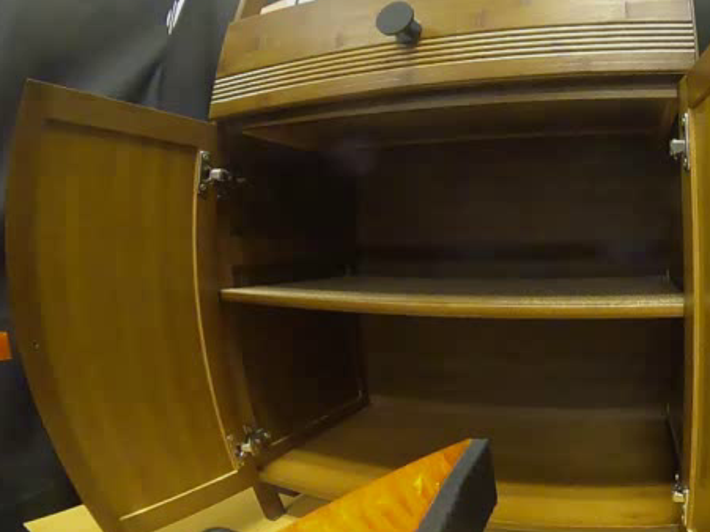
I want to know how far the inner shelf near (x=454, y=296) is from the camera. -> About 53.1 cm
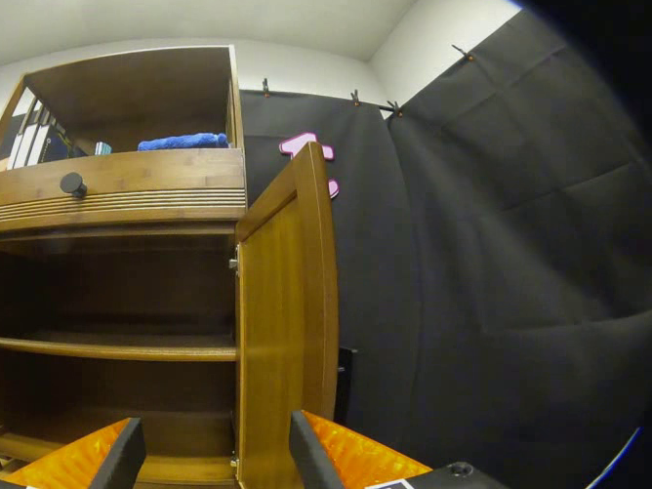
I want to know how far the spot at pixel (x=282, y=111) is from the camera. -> About 118.4 cm
